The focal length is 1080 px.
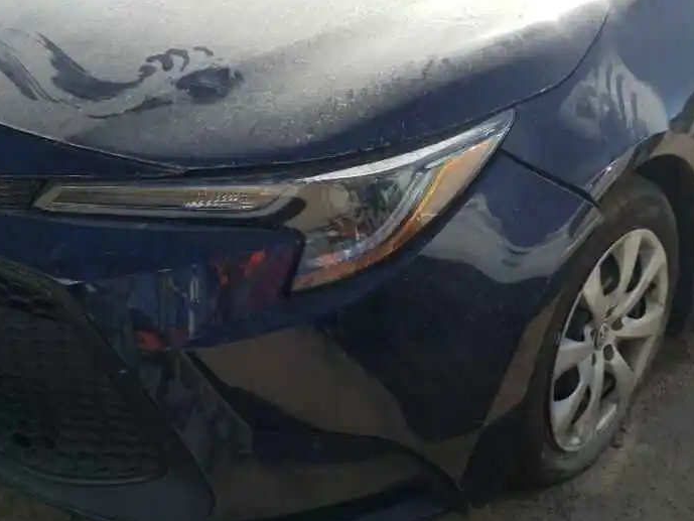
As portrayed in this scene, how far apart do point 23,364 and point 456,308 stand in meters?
0.76

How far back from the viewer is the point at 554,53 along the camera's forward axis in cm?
210

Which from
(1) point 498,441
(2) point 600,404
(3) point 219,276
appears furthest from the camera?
(2) point 600,404

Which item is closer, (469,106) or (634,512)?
(469,106)

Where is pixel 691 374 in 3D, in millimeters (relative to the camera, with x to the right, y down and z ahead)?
(977, 322, 3070)

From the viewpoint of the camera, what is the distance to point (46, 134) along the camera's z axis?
184 cm

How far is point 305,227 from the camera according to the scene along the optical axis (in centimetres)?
180

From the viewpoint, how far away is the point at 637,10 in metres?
2.31

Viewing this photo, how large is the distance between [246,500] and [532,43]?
1.01 meters

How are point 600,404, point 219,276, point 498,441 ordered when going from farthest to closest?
1. point 600,404
2. point 498,441
3. point 219,276

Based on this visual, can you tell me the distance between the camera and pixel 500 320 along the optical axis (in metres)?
1.96

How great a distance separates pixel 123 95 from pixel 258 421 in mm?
621

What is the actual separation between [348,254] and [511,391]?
0.46 meters

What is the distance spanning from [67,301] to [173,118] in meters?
0.36

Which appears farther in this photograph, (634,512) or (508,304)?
(634,512)

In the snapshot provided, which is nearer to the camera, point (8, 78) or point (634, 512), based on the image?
point (8, 78)

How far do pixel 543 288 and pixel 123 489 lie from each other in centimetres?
83

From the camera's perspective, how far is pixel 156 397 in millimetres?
1784

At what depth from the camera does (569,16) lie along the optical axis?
7.20ft

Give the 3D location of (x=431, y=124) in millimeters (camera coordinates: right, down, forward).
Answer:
(149, -240, 1896)

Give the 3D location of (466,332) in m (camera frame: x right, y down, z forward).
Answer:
(0.21, 0.13, 1.92)

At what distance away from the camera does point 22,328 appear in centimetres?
184

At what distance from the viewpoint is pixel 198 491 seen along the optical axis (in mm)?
1842
